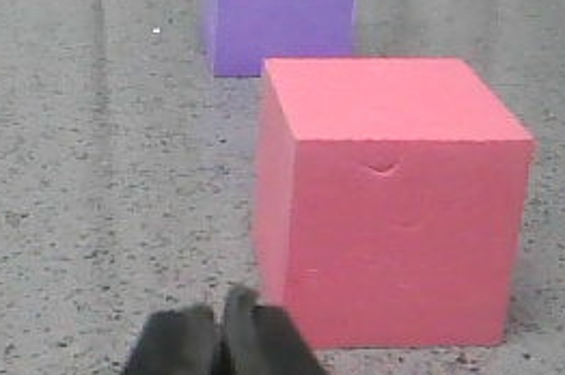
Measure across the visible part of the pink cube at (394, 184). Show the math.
Real size ≈ 8.0 cm
Edge pixels: (394, 59), (394, 345)
Size in pixels = 345 - 59 = 286 px
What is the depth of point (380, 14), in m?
0.564
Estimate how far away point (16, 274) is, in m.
0.306
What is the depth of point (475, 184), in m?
0.258
